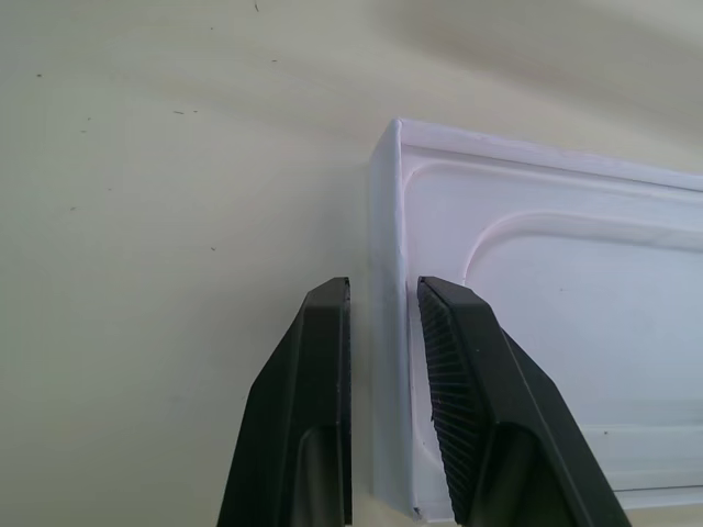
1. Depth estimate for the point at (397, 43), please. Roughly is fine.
149 mm
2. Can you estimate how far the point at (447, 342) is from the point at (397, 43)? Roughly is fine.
117 mm
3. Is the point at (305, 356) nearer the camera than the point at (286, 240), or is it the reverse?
the point at (305, 356)
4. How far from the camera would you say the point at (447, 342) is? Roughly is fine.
74 mm
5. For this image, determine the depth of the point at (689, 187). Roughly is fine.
134 mm
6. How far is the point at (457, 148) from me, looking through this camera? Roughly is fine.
114 mm
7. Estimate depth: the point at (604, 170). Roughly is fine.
125 mm
